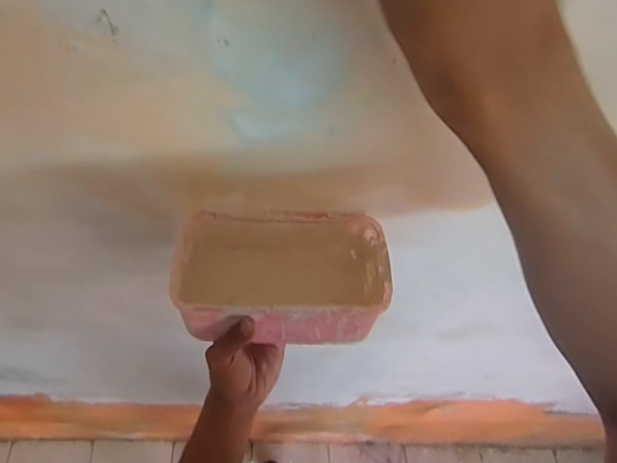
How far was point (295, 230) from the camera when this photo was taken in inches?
18.32

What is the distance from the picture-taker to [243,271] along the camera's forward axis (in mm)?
474

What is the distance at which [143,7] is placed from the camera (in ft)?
0.837

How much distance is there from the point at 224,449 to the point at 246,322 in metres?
0.143

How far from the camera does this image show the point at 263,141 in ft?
1.152

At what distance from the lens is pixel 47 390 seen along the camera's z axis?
101.2cm

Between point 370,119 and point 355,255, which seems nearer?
point 370,119

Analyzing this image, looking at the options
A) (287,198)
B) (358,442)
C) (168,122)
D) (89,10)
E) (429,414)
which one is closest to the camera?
(89,10)

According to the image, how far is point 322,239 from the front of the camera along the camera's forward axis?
1.536 ft

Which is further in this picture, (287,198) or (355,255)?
(355,255)

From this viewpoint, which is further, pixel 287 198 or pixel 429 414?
pixel 429 414

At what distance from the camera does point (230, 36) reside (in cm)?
27.6

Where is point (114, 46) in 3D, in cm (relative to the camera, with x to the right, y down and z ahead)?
(-12.1, -11.5, 27.4)

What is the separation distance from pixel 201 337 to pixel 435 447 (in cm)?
189.0

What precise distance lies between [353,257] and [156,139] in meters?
0.227

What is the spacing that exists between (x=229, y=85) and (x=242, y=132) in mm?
43

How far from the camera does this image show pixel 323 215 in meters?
0.438

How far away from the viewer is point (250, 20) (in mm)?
267

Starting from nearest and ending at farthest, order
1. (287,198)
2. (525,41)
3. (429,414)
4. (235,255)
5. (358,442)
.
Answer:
(525,41) → (287,198) → (235,255) → (429,414) → (358,442)

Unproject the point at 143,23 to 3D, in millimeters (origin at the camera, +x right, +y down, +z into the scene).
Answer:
(-99, -124, 264)

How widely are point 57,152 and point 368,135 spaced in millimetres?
240

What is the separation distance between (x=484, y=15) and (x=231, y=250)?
354 mm

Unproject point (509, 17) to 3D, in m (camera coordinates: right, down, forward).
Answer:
(0.063, -0.068, 0.150)
